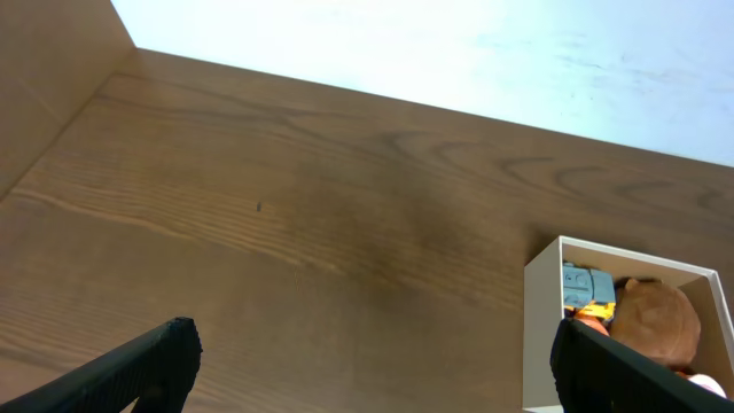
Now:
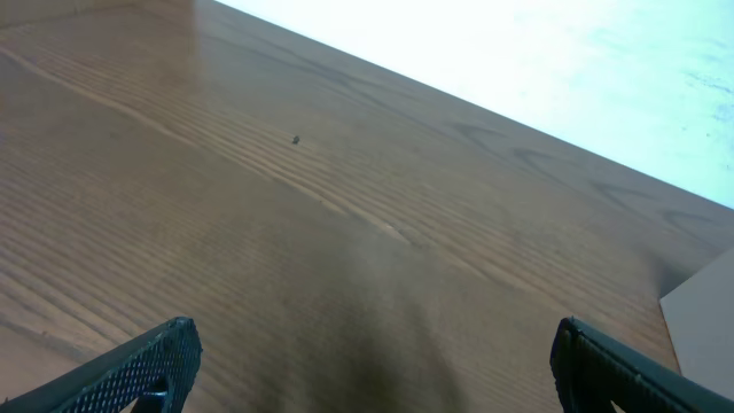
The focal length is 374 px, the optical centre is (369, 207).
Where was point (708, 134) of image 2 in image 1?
[591, 98]
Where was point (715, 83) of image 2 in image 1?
[586, 63]
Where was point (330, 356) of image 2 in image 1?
[306, 367]
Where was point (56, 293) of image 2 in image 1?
hidden
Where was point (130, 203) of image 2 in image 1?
[172, 301]
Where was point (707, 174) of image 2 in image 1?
[599, 125]
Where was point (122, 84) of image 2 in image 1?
[127, 197]
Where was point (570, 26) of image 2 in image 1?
[458, 36]
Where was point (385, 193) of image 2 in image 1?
[328, 235]
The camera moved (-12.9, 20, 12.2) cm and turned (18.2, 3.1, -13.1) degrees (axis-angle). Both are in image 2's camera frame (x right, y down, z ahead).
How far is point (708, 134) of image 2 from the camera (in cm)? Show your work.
In image 1: (591, 98)
Lens distortion: small
Without the rotation = (591, 98) rotated by (-18.2, -3.1, 13.1) degrees = (565, 268)
Disparity in x = 565 - 708 = -143 px
Pixels from centre = 565 - 369 = 196 px
Depth = (focal length · move right - pixels from centre · move ahead) / disparity = (374 · (-12.9) - 196 · 12.2) / (-143) = (-4824.6 - 2391.2) / (-143) = -7215.8 / (-143) = 50.5 cm
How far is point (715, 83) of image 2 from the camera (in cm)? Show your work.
In image 1: (586, 63)
Lens distortion: small
Without the rotation = (586, 63) rotated by (-18.2, -3.1, 13.1) degrees = (562, 235)
Disparity in x = 562 - 715 = -153 px
Pixels from centre = 562 - 369 = 193 px
Depth = (focal length · move right - pixels from centre · move ahead) / disparity = (374 · (-12.9) - 193 · 12.2) / (-153) = (-4824.6 - 2354.6) / (-153) = -7179.2 / (-153) = 46.9 cm
